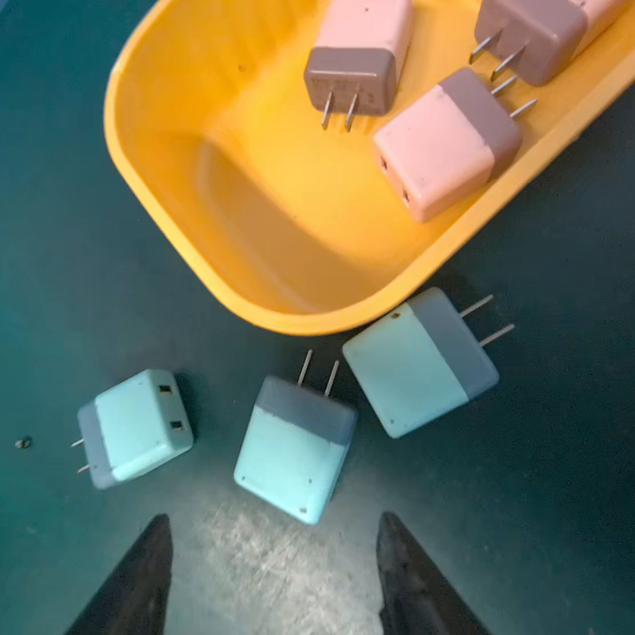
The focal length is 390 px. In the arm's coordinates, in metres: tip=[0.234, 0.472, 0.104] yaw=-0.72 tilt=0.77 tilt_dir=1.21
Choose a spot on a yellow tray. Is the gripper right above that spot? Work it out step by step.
Yellow tray: pixel (145, 178)
Where the gripper would land: (328, 505)
Offset right in the image: about -0.064 m
Offset up in the image: about 0.121 m
Image right, in the arm's axes = (cos(yaw), sin(yaw)) = (cos(-0.72), sin(-0.72)) = (0.752, -0.659)
Image up, in the arm's axes = (-sin(yaw), cos(yaw)) = (0.659, 0.752)
Move = offset right * image right + offset up * image up = -0.064 * (0.752, -0.659) + 0.121 * (0.659, 0.752) = (0.032, 0.133) m
Goal = tip + move = (0.234, 0.472) + (0.032, 0.133) = (0.266, 0.605) m
Length of the move = sqrt(0.032^2 + 0.133^2) = 0.137 m
Lined up (within 0.02 m)? 0.137 >= 0.02, so no
